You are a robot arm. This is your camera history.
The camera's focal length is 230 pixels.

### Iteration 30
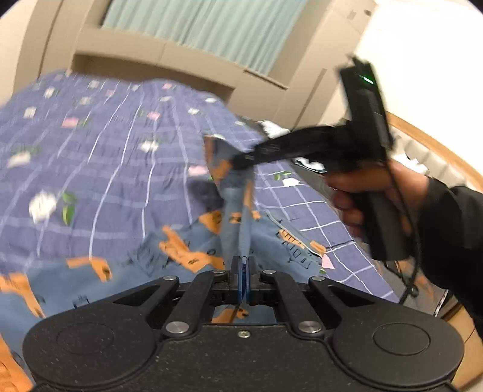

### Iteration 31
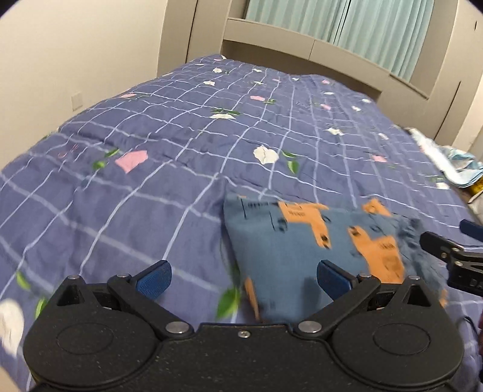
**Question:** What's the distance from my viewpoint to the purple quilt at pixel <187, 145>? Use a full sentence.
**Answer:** The distance from the camera to the purple quilt at pixel <187, 145> is 12.7 in.

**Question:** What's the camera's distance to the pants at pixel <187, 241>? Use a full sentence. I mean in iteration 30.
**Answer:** The estimated depth of the pants at pixel <187, 241> from the camera is 10.3 in.

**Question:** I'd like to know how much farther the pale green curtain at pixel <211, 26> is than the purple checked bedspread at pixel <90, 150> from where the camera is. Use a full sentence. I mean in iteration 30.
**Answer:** Taking the purple checked bedspread at pixel <90, 150> as the reference, the pale green curtain at pixel <211, 26> is farther away by 49.4 in.

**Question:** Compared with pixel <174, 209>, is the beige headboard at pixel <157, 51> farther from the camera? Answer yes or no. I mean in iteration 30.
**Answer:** yes

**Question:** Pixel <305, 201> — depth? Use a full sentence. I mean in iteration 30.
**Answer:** The camera sees pixel <305, 201> at a depth of 19.3 in.

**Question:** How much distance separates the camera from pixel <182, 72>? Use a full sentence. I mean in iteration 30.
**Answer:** The distance between the lens and pixel <182, 72> is 59.8 in.

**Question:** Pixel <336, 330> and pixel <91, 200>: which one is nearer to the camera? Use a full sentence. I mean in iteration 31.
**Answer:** Comparing pixel <336, 330> with pixel <91, 200>, the nearer to the camera is pixel <336, 330>.

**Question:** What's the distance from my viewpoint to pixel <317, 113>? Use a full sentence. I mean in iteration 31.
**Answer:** From where the picture was taken, pixel <317, 113> is about 24.3 in away.

